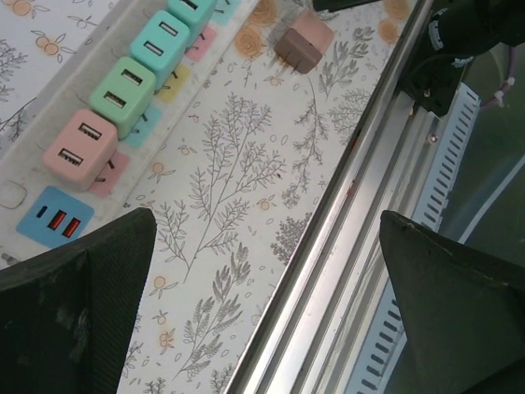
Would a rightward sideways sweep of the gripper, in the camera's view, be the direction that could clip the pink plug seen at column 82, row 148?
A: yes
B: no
B: no
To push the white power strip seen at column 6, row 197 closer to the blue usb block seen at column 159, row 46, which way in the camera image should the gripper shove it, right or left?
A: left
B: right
B: right
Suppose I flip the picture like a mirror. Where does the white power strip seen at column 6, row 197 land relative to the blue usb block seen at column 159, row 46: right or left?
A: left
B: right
B: right
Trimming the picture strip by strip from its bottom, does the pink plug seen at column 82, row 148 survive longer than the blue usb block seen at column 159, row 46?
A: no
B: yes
A: no
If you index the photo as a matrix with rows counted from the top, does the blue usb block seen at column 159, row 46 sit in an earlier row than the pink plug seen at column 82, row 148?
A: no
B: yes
B: yes
